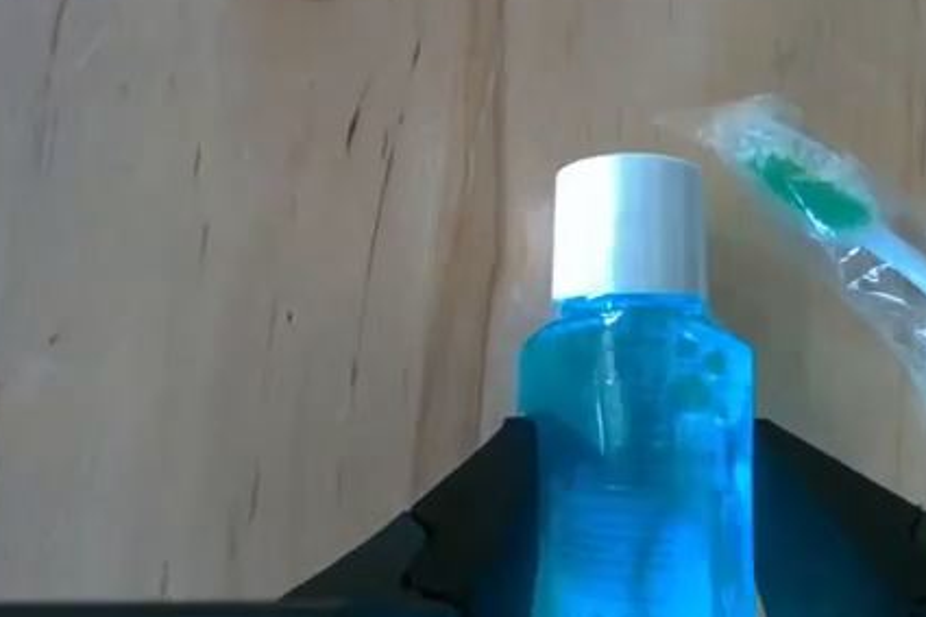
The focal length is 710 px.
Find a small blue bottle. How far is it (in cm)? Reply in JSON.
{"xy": [637, 386], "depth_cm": 9.3}
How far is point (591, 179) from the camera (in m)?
0.100
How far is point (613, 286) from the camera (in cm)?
9.6
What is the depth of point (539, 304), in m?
0.120
